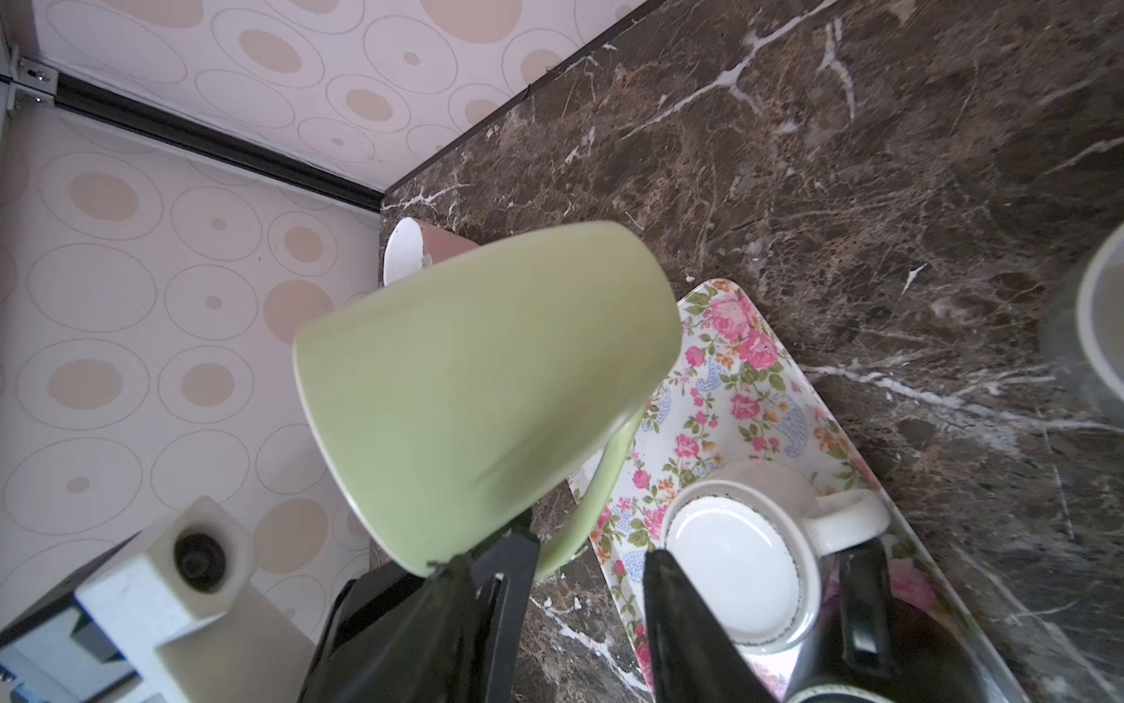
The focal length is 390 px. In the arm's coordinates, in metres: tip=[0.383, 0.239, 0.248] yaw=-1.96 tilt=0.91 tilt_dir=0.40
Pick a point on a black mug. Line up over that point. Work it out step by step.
Black mug: at (880, 652)
Where the gripper would land: (788, 461)
Error right in the picture ~ 0.048 m
Error up in the picture ~ -0.061 m
Picture right, in the arm's axes = (cos(yaw), sin(yaw)) = (cos(-1.96), sin(-1.96)) = (-0.379, -0.925)
Picture up, in the arm's axes = (-sin(yaw), cos(yaw)) = (0.925, -0.379)
Move = error right * picture right + error up * picture up = 0.048 * (-0.379, -0.925) + (-0.061) * (0.925, -0.379) = (-0.075, -0.021) m
Goal = tip + move = (0.383, 0.239) + (-0.075, -0.021) = (0.308, 0.218) m
Distance to move = sqrt((-0.075)**2 + (-0.021)**2) = 0.078 m
Already lined up (within 0.02 m)? 0.078 >= 0.02, so no
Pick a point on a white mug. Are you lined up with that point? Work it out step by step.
White mug: at (751, 531)
Where the gripper would land: (788, 461)
Error right in the picture ~ -0.001 m
Error up in the picture ~ -0.024 m
Picture right, in the arm's axes = (cos(yaw), sin(yaw)) = (cos(-1.96), sin(-1.96)) = (-0.379, -0.925)
Picture up, in the arm's axes = (-sin(yaw), cos(yaw)) = (0.925, -0.379)
Move = error right * picture right + error up * picture up = -0.001 * (-0.379, -0.925) + (-0.024) * (0.925, -0.379) = (-0.022, 0.010) m
Goal = tip + move = (0.383, 0.239) + (-0.022, 0.010) = (0.361, 0.249) m
Distance to move = sqrt((-0.022)**2 + 0.010**2) = 0.024 m
Lined up (within 0.02 m)? 0.024 >= 0.02, so no
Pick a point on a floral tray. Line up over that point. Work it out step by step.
Floral tray: at (735, 406)
Where the gripper would land: (788, 461)
Error right in the picture ~ -0.031 m
Error up in the picture ~ 0.035 m
Picture right, in the arm's axes = (cos(yaw), sin(yaw)) = (cos(-1.96), sin(-1.96)) = (-0.379, -0.925)
Picture up, in the arm's axes = (-sin(yaw), cos(yaw)) = (0.925, -0.379)
Move = error right * picture right + error up * picture up = -0.031 * (-0.379, -0.925) + 0.035 * (0.925, -0.379) = (0.044, 0.015) m
Goal = tip + move = (0.383, 0.239) + (0.044, 0.015) = (0.427, 0.254) m
Distance to move = sqrt(0.044**2 + 0.015**2) = 0.046 m
Already lined up (within 0.02 m)? 0.046 >= 0.02, so no
